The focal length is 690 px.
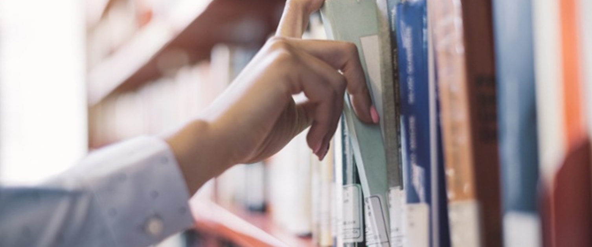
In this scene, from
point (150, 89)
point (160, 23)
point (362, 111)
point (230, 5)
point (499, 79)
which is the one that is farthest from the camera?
point (150, 89)

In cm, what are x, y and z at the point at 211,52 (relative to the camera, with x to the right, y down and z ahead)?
(-24, -20, 191)

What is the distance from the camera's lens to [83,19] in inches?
143

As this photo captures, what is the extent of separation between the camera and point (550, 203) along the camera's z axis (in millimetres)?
419

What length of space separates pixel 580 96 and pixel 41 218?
456mm

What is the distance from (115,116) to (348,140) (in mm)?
2463

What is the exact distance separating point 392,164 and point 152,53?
1.38 metres

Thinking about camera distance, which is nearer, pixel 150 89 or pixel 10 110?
pixel 150 89

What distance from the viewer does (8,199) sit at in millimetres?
614

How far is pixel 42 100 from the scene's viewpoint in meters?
3.74

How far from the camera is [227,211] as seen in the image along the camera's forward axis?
1.45 m

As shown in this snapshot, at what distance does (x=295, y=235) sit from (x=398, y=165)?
49cm

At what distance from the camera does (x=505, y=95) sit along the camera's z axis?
1.50 ft

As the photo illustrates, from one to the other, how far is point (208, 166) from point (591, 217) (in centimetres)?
34

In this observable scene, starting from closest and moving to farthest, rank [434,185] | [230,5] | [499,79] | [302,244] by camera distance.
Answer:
[499,79], [434,185], [302,244], [230,5]

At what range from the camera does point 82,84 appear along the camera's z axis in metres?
3.43

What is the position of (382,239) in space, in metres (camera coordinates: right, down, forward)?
(0.08, 0.11, 0.65)

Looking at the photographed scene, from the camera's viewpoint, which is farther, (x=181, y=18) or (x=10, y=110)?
(x=10, y=110)

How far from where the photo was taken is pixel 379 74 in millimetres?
652

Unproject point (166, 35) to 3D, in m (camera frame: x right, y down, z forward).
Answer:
(-0.33, -0.22, 1.75)

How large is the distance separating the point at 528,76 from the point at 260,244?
674 millimetres

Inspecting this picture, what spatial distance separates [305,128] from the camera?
29.4 inches

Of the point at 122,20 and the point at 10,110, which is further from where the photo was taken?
the point at 10,110
